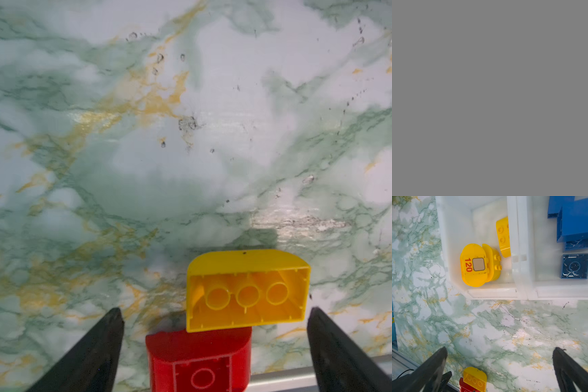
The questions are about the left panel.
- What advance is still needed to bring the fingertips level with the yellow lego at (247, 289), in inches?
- 1.0in
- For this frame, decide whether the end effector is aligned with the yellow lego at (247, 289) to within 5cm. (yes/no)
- Yes
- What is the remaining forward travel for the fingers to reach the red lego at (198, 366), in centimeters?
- 1.0cm
